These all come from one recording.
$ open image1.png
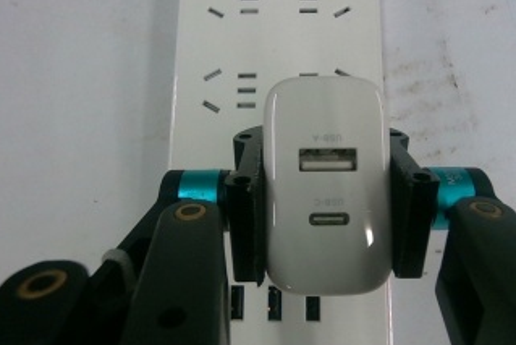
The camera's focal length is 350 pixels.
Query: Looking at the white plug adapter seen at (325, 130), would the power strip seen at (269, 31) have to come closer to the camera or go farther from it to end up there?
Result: Closer.
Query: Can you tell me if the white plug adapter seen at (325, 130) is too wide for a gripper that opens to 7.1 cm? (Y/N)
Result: N.
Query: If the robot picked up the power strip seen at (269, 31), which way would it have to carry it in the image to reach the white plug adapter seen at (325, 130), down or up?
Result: Down.
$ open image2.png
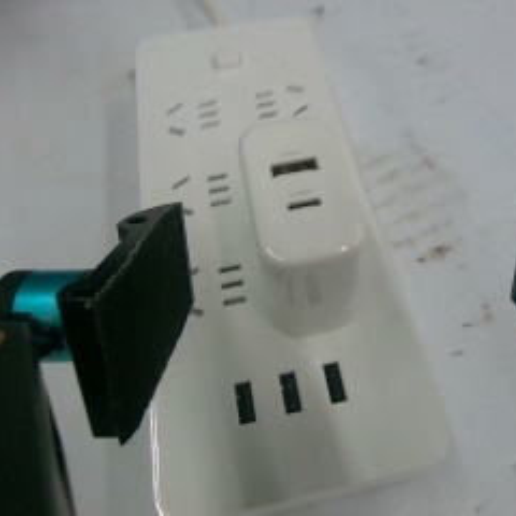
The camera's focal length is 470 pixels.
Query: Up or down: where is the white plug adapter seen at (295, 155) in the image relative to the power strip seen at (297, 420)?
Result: Up.
